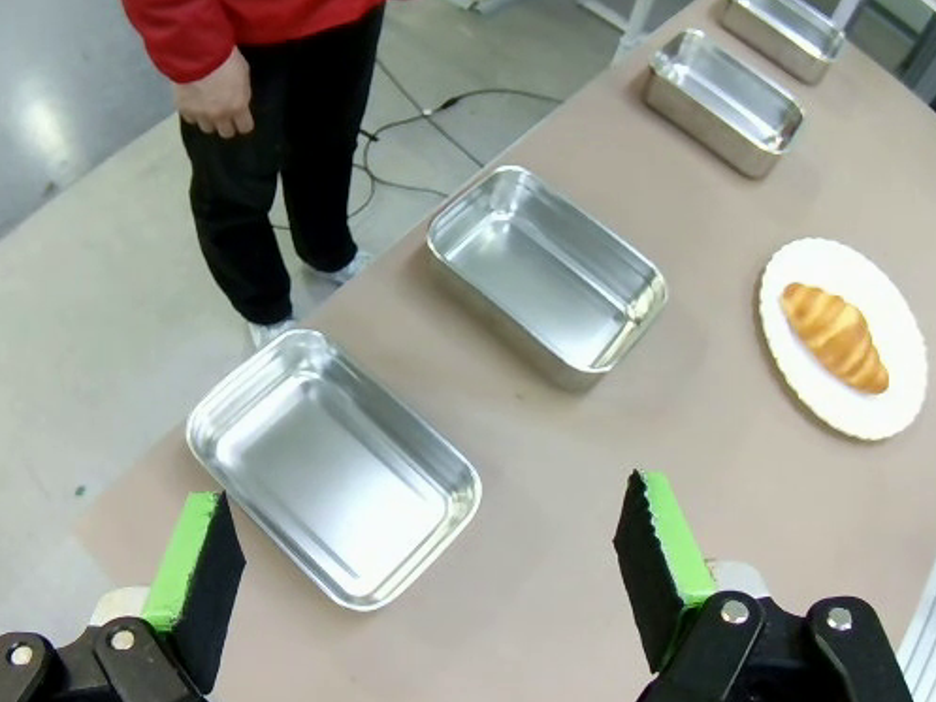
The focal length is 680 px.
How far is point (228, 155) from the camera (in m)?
0.96
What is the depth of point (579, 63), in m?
2.05
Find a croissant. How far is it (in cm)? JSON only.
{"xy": [835, 330], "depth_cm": 53.2}
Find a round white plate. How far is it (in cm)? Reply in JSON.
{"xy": [825, 264], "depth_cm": 60.4}
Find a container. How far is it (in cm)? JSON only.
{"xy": [558, 283], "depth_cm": 58.4}
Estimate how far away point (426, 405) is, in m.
0.53
